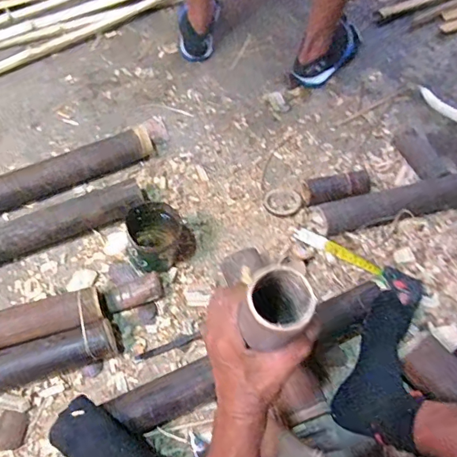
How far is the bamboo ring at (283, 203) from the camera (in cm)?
89.7
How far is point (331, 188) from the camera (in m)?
0.874
